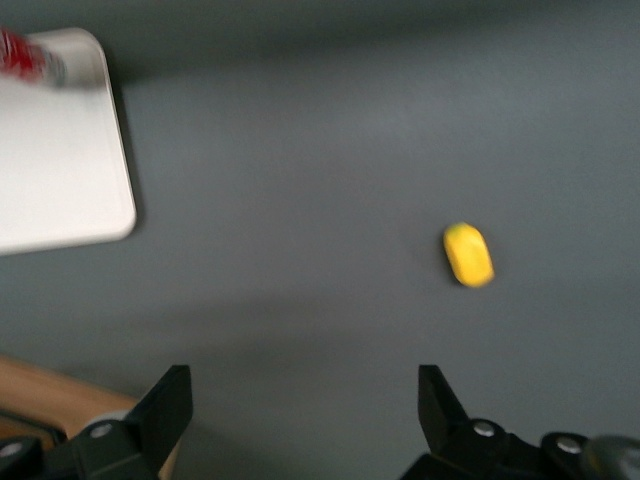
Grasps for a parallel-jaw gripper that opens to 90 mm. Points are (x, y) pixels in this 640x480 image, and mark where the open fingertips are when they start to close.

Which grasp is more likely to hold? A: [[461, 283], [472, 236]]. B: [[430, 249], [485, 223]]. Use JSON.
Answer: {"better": "B", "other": "finger_hits_object"}

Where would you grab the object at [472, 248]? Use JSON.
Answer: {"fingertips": [[440, 262], [488, 244]]}

